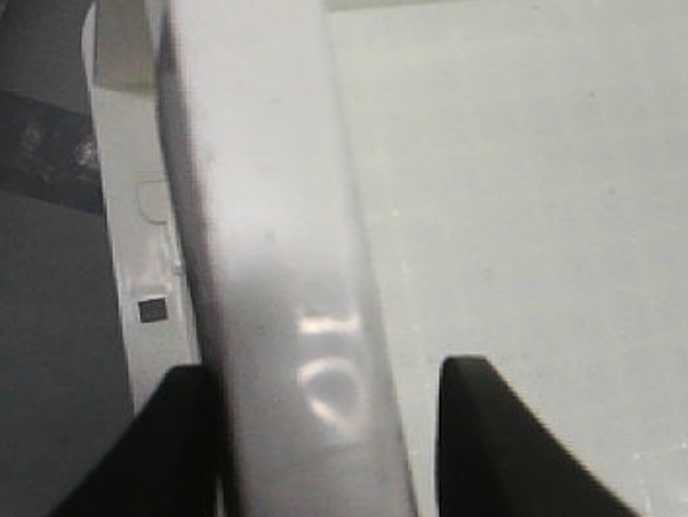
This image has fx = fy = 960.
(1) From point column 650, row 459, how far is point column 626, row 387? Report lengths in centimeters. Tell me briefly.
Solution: I get 2.4 centimetres.
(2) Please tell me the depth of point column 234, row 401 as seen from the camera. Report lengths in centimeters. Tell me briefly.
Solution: Its depth is about 9.7 centimetres.
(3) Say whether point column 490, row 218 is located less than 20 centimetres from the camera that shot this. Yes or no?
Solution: no
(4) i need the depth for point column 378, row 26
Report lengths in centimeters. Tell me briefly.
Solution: The camera is 33.1 centimetres from point column 378, row 26.
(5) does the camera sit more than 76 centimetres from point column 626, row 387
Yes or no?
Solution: no
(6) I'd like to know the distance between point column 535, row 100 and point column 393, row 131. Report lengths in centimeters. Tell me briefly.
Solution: My estimate is 5.1 centimetres.
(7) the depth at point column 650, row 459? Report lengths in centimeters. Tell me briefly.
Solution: Approximately 32.3 centimetres.
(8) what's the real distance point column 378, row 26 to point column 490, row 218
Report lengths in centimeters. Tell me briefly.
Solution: ~7.8 centimetres
